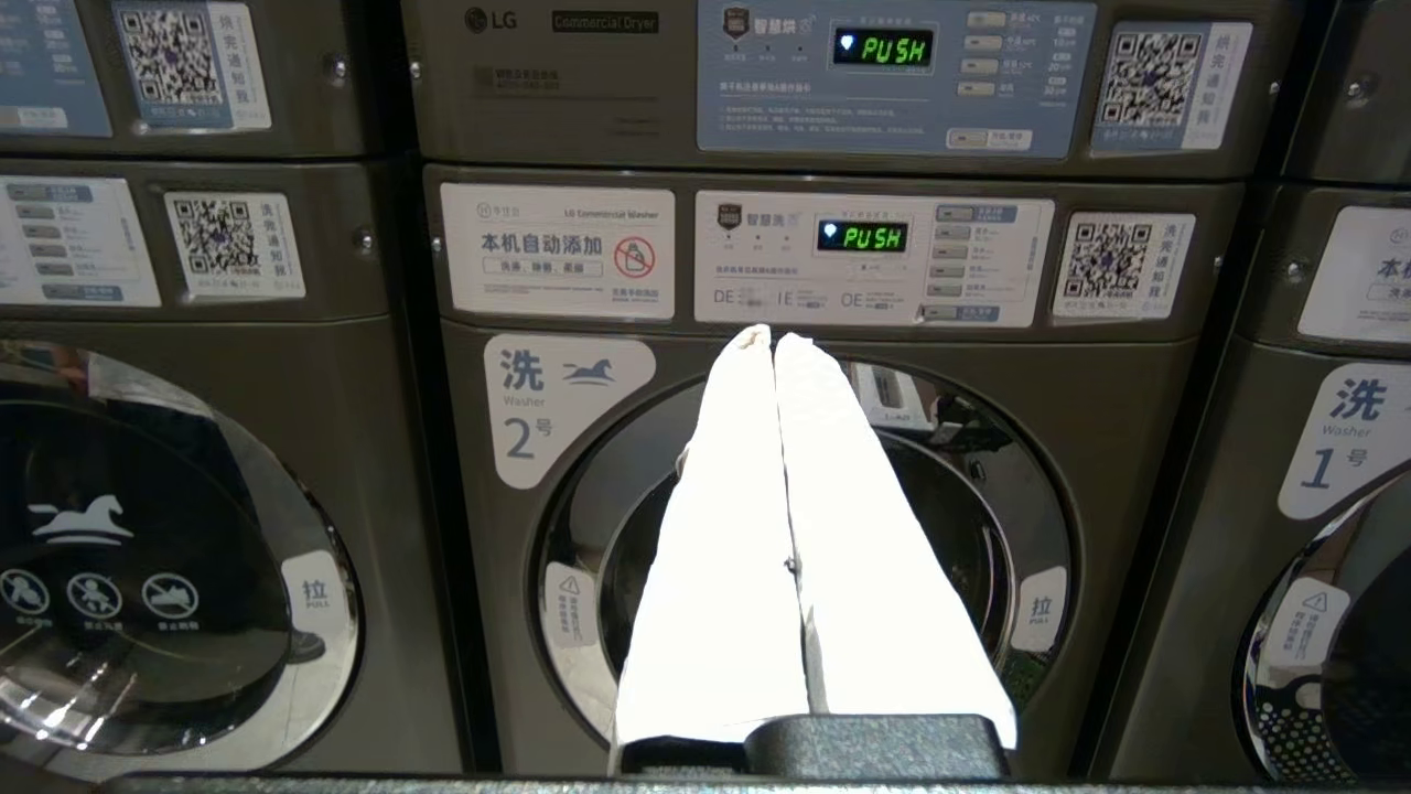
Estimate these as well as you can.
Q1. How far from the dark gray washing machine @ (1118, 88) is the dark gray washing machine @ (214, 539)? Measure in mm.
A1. 901 mm

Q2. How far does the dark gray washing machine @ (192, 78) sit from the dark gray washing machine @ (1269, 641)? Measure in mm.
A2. 1069 mm

